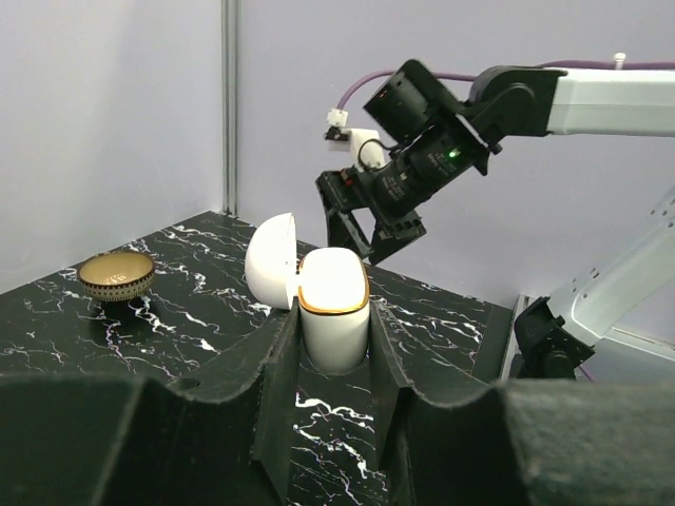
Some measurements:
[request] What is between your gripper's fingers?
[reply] A rounded white object with an orange-edged rim
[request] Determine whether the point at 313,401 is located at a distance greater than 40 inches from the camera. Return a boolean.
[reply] false
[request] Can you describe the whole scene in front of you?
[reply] I see a black surface with white marble-like veins, set against pale walls. A small gold-coloured bowl with a patterned outside sits on the left, and a rounded white object with an open lid is in the middle. On the right is a white robot arm with a black gripper and a purple cable.
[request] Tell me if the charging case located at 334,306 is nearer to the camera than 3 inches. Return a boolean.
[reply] false
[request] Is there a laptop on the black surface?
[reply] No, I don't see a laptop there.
